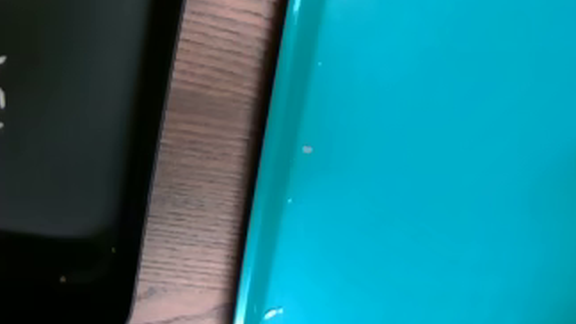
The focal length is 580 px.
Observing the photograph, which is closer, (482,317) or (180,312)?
(180,312)

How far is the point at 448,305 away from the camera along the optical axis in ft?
0.933

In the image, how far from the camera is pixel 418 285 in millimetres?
277

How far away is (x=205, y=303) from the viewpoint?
0.260 meters

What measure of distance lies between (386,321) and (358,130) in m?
0.098

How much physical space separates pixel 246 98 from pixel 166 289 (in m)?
0.092

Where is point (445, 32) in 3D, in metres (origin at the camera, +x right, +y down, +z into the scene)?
(0.062, -0.051, 0.237)

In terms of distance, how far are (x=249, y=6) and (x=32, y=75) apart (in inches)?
3.35

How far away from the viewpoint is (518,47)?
0.807 feet

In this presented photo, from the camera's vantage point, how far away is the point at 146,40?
21.2 cm

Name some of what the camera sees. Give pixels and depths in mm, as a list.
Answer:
- black tray (73,121): 216 mm

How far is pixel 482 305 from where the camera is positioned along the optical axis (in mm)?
288

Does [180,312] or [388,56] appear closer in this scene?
[388,56]

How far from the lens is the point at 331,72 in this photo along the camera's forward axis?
0.233m

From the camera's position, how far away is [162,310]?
25.6 centimetres

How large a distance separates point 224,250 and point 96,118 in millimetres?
80

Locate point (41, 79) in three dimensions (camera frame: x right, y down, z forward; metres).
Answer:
(-0.092, -0.031, 0.209)

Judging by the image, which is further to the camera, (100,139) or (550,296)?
(550,296)
